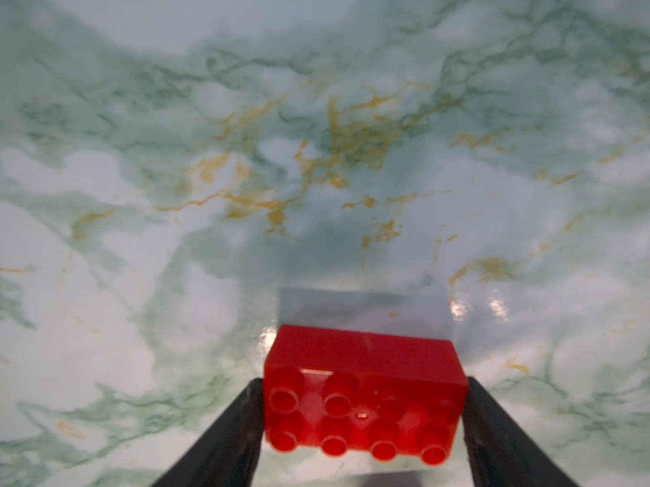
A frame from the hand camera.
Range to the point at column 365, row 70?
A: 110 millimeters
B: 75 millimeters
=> B
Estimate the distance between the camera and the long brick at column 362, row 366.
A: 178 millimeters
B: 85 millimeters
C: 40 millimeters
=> B
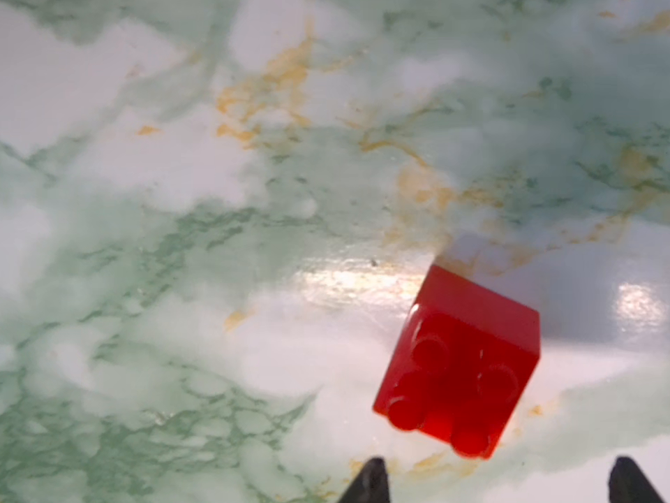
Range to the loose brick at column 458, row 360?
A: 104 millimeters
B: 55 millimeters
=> A
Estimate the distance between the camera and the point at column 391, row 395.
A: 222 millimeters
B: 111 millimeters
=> B
